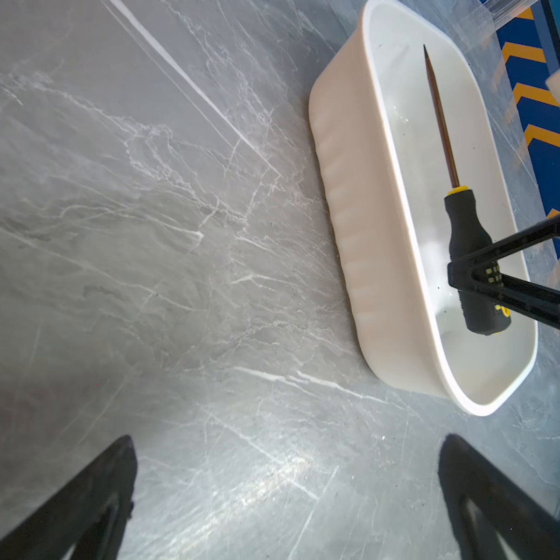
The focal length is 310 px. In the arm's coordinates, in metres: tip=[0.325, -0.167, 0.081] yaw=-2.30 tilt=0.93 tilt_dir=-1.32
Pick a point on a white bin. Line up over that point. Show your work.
White bin: at (348, 218)
Where the gripper would land: (211, 423)
Error right in the picture ≈ 0.074 m
Error up in the picture ≈ 0.109 m
Picture right, in the arm's axes = (cos(yaw), sin(yaw)) = (cos(-2.30), sin(-2.30)) = (-0.666, -0.746)
Picture up, in the arm's axes = (-sin(yaw), cos(yaw)) = (0.746, -0.666)
Move = error right × picture right + error up × picture up = 0.074 × (-0.666, -0.746) + 0.109 × (0.746, -0.666) = (0.032, -0.128) m
Goal = tip + move = (0.325, -0.167) + (0.032, -0.128) = (0.357, -0.295) m
Distance to move = √(0.032² + (-0.128)²) = 0.132 m
Lined up before moving (within 0.02 m)? 0.132 ≥ 0.02, so no
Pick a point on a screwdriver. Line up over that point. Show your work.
Screwdriver: at (465, 228)
Where the gripper would land: (211, 423)
Error right in the picture ≈ 0.151 m
Error up in the picture ≈ 0.110 m
Picture right, in the arm's axes = (cos(yaw), sin(yaw)) = (cos(-2.30), sin(-2.30)) = (-0.666, -0.746)
Picture up, in the arm's axes = (-sin(yaw), cos(yaw)) = (0.746, -0.666)
Move = error right × picture right + error up × picture up = 0.151 × (-0.666, -0.746) + 0.110 × (0.746, -0.666) = (-0.019, -0.186) m
Goal = tip + move = (0.325, -0.167) + (-0.019, -0.186) = (0.306, -0.353) m
Distance to move = √((-0.019)² + (-0.186)²) = 0.187 m
Lined up before moving (within 0.02 m)? 0.187 ≥ 0.02, so no
